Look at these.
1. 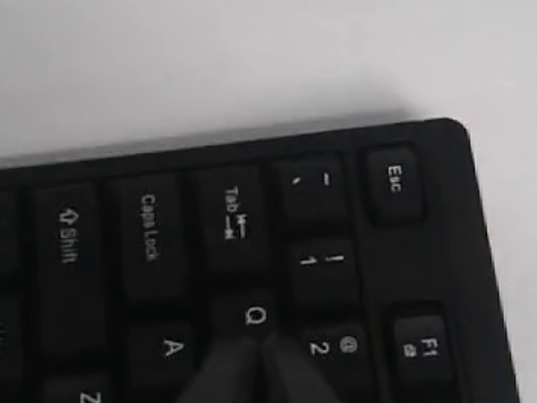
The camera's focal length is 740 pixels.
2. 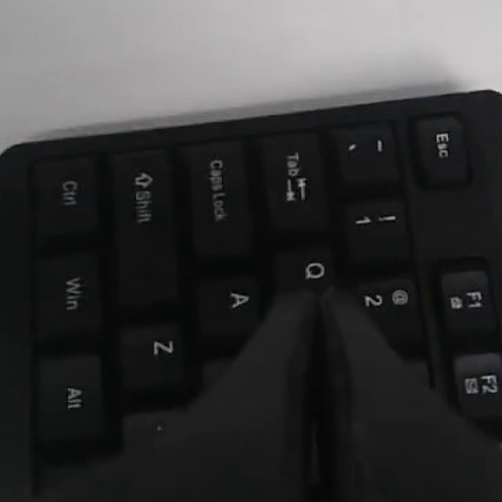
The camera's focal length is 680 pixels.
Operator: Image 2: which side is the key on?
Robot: Left
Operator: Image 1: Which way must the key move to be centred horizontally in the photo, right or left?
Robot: Right
